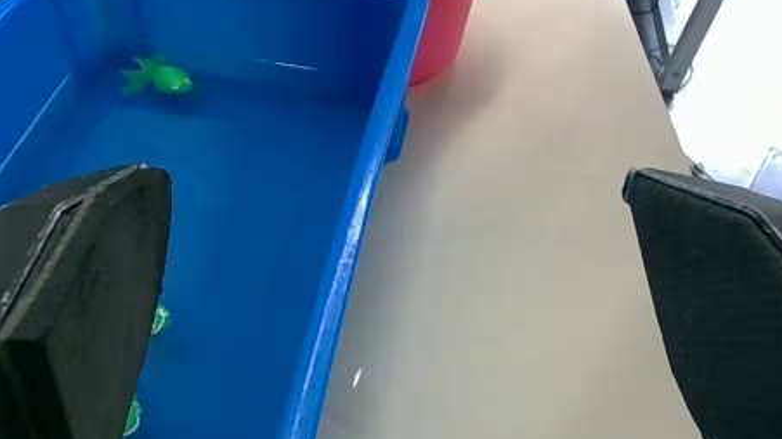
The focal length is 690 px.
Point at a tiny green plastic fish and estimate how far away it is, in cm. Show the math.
Position in the image: (156, 73)
Endpoints: (123, 73), (186, 73)
Span in pixels = 186 − 123 = 63 px
True span ≈ 3.7 cm
Depth = focal length × true span ÷ span in pixels = 690 × 3.7 ÷ 63 = 40.5 cm
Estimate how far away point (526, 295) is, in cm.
31.6
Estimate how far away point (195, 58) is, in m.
0.384
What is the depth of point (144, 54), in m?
0.389
